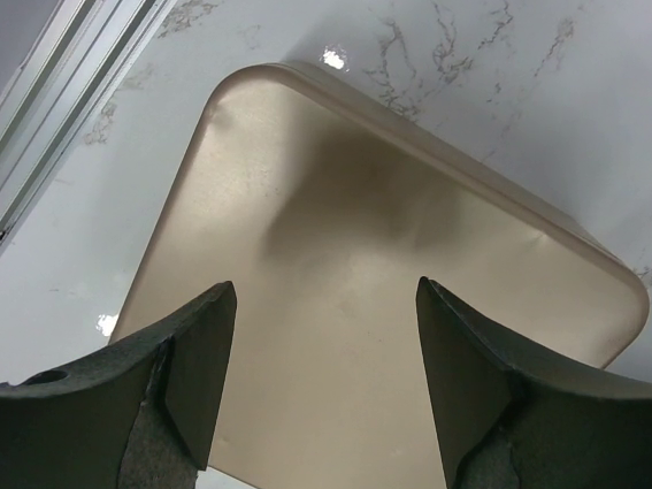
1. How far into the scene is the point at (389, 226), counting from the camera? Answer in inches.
Around 6.4 inches.
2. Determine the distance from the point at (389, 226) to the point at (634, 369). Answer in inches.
They're about 7.5 inches apart.
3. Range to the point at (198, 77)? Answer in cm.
Approximately 21.6 centimetres.
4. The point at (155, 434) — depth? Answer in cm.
I'd say 8.4 centimetres.
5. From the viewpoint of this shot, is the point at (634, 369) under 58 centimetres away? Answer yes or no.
yes
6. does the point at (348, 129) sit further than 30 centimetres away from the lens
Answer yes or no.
no
